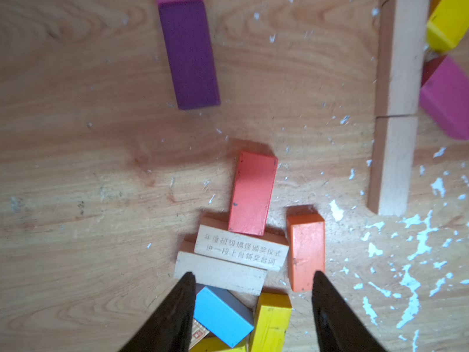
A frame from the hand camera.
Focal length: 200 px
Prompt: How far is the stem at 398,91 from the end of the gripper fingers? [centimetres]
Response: 15.9 centimetres

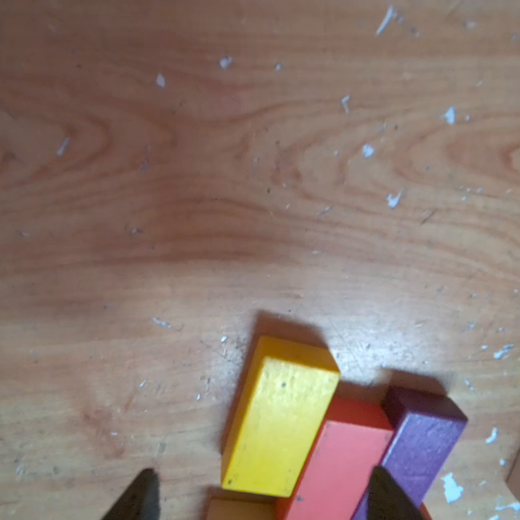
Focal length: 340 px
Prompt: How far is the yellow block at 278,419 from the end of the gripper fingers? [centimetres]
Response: 3.0 centimetres

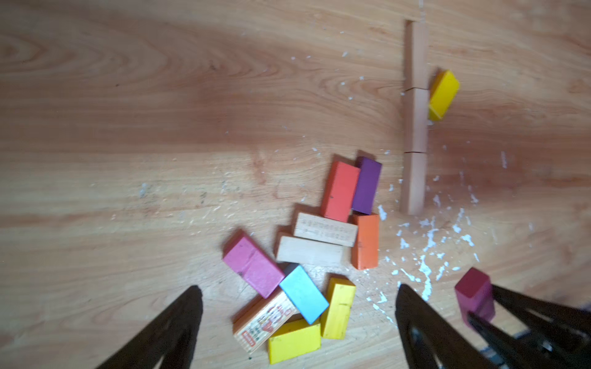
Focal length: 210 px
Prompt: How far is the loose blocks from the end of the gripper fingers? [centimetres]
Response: 13.2 centimetres

